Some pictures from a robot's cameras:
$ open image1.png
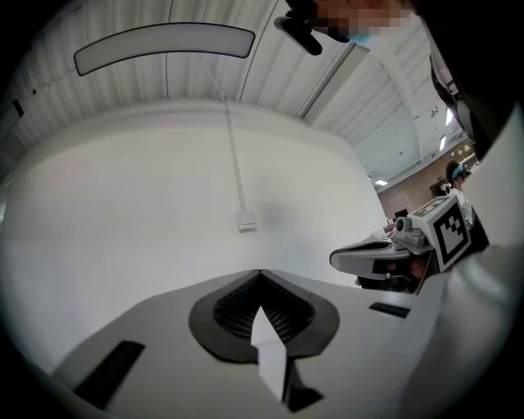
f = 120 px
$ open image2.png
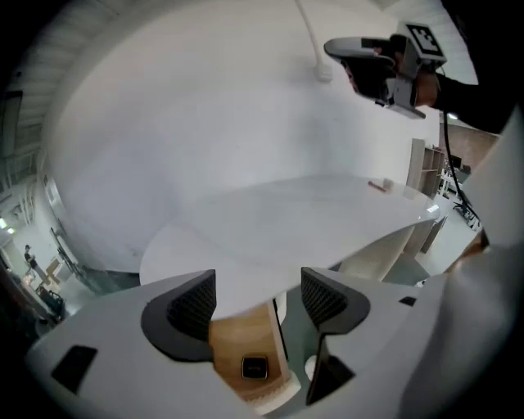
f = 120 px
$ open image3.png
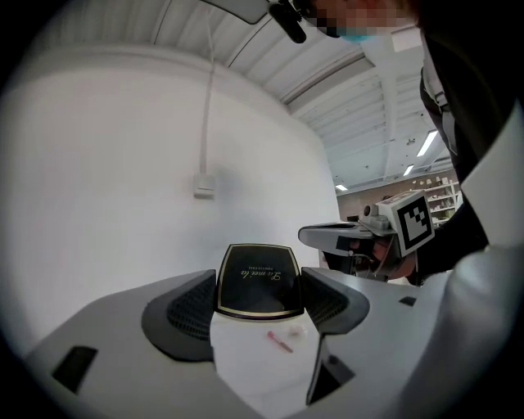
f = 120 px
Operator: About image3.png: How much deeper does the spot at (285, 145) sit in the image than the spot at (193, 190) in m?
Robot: roughly 0.582 m
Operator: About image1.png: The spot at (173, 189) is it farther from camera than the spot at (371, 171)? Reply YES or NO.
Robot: NO
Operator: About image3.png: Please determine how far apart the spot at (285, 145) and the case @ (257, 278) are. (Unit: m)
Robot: roughly 1.150 m
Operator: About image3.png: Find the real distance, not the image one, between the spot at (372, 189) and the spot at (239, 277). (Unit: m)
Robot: roughly 7.020 m
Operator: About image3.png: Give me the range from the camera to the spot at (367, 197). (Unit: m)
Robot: roughly 4.762 m
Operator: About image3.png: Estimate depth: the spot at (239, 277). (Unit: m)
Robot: roughly 0.097 m
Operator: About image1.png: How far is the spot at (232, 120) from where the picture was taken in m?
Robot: roughly 0.838 m
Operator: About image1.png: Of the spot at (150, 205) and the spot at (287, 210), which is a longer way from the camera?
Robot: the spot at (287, 210)
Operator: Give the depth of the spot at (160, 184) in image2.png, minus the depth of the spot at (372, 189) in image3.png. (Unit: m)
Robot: -3.967 m
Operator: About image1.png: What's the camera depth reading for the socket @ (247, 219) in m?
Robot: roughly 0.538 m
